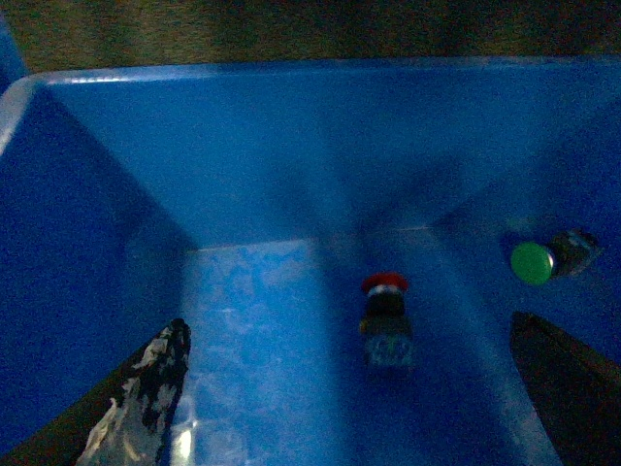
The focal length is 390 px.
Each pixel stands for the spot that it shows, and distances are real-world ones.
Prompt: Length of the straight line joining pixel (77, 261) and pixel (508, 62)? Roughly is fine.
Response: 0.33 meters.

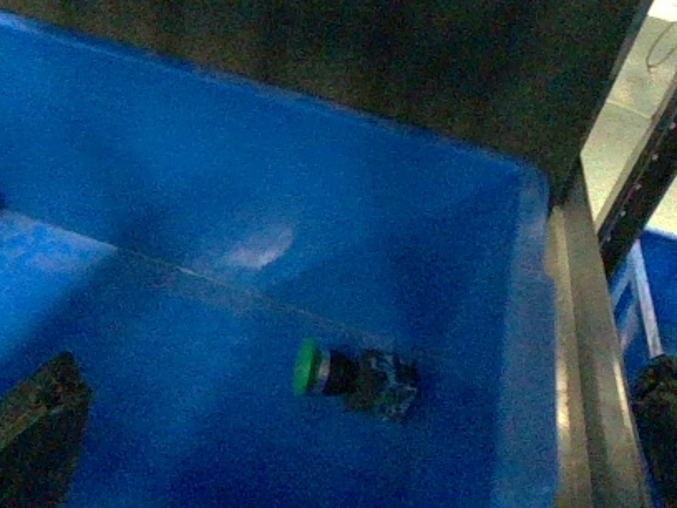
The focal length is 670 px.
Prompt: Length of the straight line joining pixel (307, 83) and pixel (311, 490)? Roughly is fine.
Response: 0.25 meters.

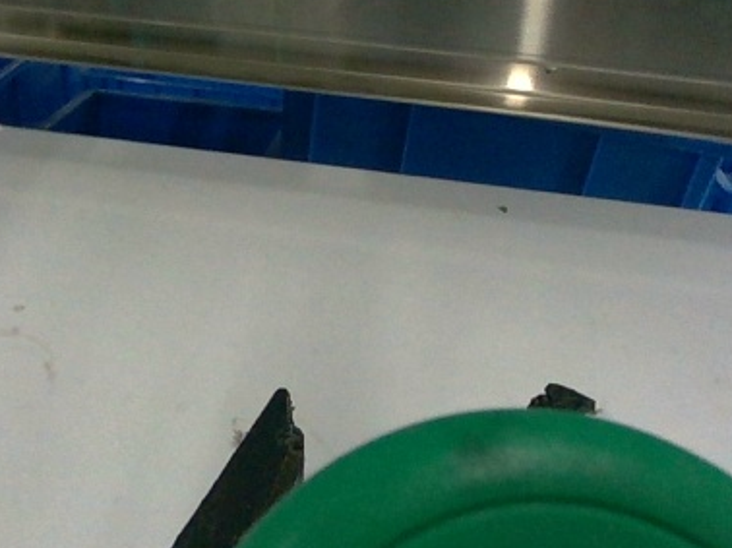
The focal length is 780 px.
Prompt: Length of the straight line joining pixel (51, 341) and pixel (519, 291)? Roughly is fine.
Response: 0.27 meters.

